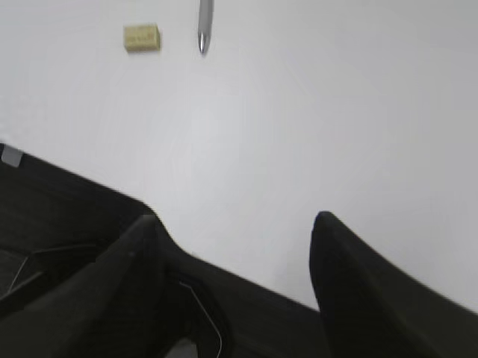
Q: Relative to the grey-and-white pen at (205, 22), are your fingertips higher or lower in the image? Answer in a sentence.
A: The fingertips are lower in the image.
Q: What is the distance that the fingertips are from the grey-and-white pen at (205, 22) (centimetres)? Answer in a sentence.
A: Distance from the claw tips to the grey-and-white pen at (205, 22) is estimated at 28.6 cm.
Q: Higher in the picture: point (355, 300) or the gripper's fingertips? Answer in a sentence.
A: The gripper's fingertips are higher in the picture.
